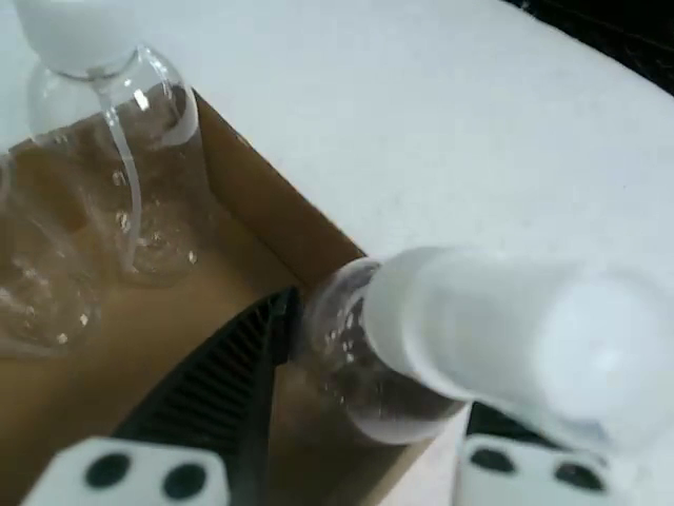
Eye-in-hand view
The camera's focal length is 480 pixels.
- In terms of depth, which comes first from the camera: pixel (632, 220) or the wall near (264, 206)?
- the wall near (264, 206)
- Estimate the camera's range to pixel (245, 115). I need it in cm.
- 21.2 centimeters
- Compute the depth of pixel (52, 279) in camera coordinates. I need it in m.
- 0.172 meters
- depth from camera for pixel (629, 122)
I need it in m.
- 0.237 meters
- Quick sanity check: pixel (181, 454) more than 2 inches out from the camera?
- yes
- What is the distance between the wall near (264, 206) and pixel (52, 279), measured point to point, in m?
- 0.081 meters
